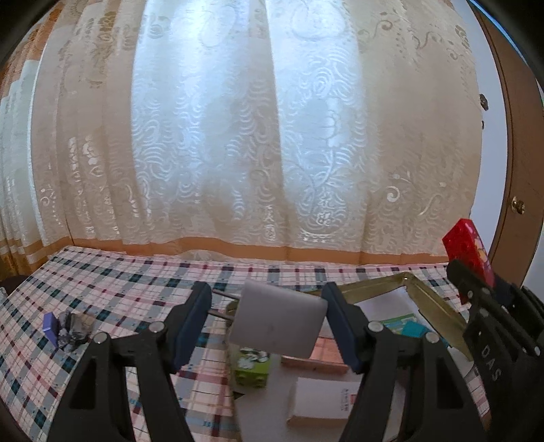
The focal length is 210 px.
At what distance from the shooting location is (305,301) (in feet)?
0.329

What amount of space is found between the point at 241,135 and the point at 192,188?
0.462 feet

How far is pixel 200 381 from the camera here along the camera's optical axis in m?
0.172

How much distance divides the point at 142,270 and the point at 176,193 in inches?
6.52

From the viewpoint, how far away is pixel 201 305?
0.096 meters

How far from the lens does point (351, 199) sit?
1.089 feet

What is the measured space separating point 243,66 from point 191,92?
0.118m

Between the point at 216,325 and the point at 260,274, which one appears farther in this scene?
the point at 260,274

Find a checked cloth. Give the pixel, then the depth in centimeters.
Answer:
(119, 282), 30.9 centimeters

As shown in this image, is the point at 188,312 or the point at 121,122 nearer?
the point at 188,312

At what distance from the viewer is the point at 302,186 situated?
1.103 ft

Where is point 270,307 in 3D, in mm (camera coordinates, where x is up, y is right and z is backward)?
(-37, 2, -99)

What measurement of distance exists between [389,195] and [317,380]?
0.325 meters

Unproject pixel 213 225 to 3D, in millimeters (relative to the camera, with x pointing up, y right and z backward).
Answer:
(15, -101, -392)

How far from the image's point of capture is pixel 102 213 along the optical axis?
0.372 meters

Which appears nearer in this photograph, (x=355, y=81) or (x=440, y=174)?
(x=355, y=81)

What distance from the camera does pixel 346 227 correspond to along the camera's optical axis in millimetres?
358

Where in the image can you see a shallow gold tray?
(438,306)

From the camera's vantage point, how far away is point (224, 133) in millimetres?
308

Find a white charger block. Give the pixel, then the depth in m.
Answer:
(279,320), 0.098 m
